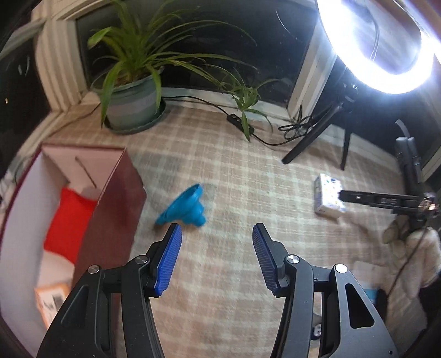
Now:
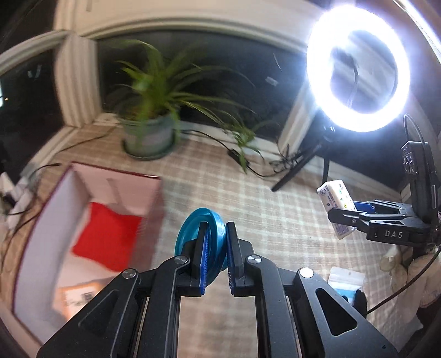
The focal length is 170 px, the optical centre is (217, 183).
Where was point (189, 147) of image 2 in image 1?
[181, 115]
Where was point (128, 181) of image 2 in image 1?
[93, 158]
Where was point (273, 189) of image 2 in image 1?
[284, 161]
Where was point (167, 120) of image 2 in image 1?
[148, 83]
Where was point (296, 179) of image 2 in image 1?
[311, 150]
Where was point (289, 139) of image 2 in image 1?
[302, 100]
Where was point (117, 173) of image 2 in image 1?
[80, 150]
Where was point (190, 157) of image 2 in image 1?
[181, 125]
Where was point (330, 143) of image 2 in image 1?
[353, 104]
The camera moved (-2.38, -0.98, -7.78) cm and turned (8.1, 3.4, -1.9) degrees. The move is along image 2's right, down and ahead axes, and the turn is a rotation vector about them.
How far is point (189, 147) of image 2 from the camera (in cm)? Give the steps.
Match in image 1: (181, 115)
Lens distortion: too large to triangulate
Depth by eye ≈ 45.5 cm
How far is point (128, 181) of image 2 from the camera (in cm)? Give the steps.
Match in image 1: (93, 158)
Lens distortion: too large to triangulate
Depth by eye ≈ 24.3 cm
